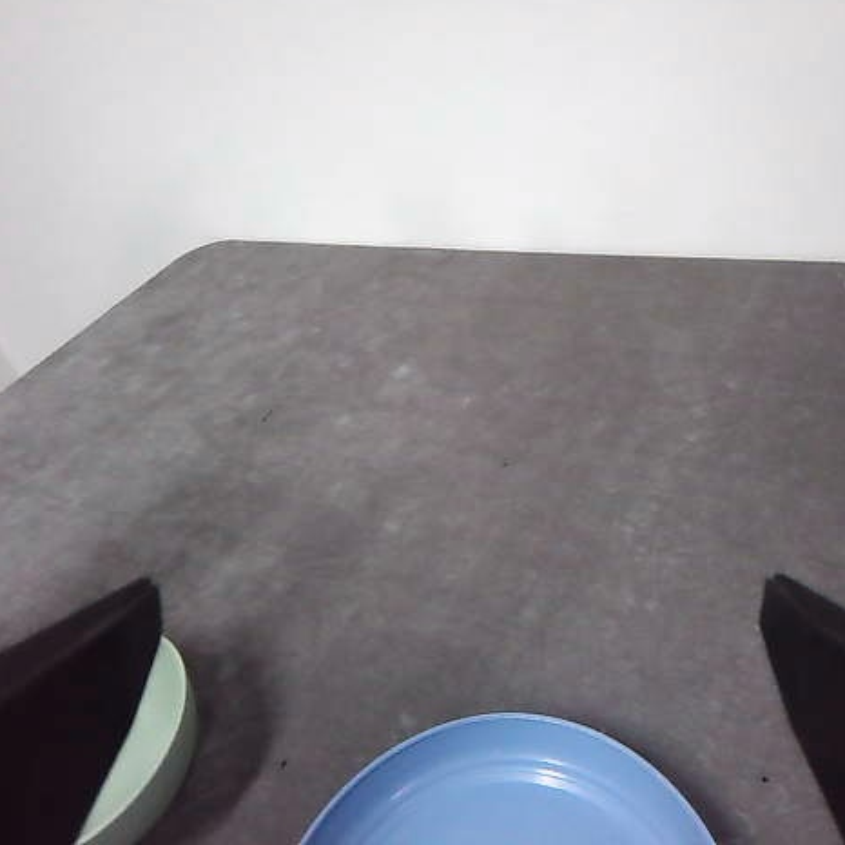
the plate at 508,789 L/R of the gripper = right
remaining stroke from the jaw tips to the plate at 508,789 (cm) = 21
